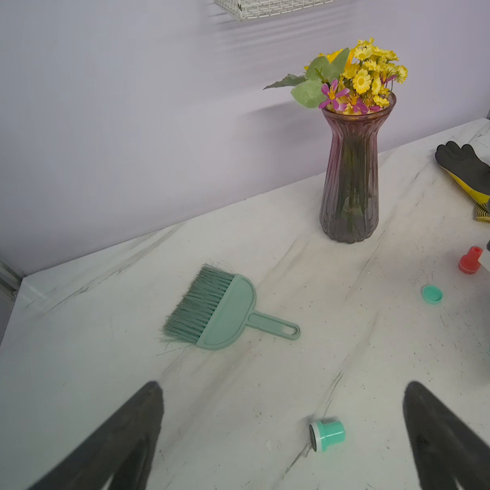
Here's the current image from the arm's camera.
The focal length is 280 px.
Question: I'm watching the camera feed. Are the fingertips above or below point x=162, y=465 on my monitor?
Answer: Above.

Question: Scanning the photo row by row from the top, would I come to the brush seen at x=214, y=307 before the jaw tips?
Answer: Yes.

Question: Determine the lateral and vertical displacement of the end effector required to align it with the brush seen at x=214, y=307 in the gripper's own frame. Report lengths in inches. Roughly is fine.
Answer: Left: 4 in, down: 7 in.

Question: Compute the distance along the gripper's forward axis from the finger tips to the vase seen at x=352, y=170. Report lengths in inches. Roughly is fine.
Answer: ~13 in.

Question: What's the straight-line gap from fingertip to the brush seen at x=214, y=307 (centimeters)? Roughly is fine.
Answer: ~34 cm.

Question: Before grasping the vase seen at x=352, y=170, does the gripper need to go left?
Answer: No.

